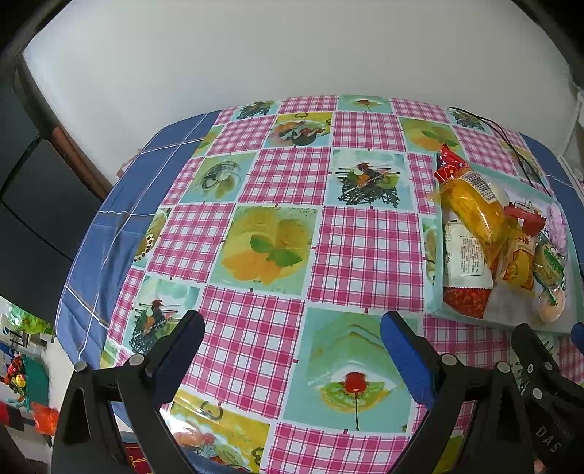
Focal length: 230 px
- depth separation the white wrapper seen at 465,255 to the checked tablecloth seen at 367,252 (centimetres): 5.9
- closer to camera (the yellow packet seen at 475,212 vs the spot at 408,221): yellow packet seen at 475,212
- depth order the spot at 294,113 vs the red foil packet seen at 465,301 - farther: spot at 294,113
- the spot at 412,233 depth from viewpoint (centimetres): 23.4
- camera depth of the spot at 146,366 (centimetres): 6.1
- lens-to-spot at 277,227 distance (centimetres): 27.6
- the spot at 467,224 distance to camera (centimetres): 18.5
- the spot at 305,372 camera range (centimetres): 18.4
